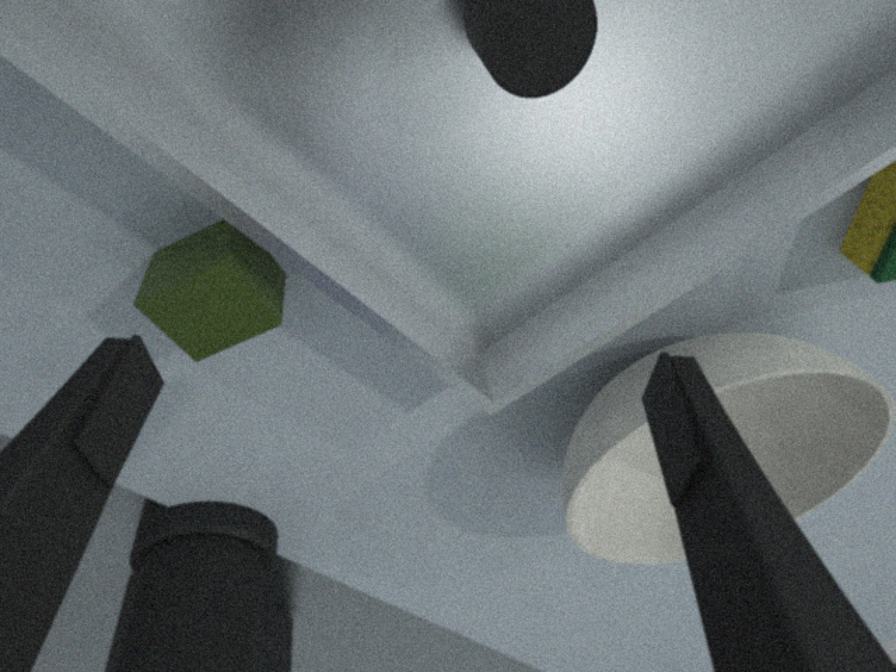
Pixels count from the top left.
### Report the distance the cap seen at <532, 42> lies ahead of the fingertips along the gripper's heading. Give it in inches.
Moving straight along its axis, the tool tip reaches the level of the cap seen at <532, 42> after 4.2 in.

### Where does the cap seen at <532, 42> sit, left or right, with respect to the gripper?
In the photo, the cap seen at <532, 42> is found to the right of the gripper.

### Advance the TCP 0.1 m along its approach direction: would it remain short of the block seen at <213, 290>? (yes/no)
No

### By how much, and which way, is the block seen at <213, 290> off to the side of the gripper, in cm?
Taken left-right from the claw, the block seen at <213, 290> is located 8.0 cm to the left.

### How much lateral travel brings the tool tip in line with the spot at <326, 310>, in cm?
The left/right displacement of the spot at <326, 310> relative to the tool tip is 5.2 cm to the left.

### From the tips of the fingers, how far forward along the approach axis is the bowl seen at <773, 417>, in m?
The fingertips would draw level with the bowl seen at <773, 417> after a forward move of 0.144 m.

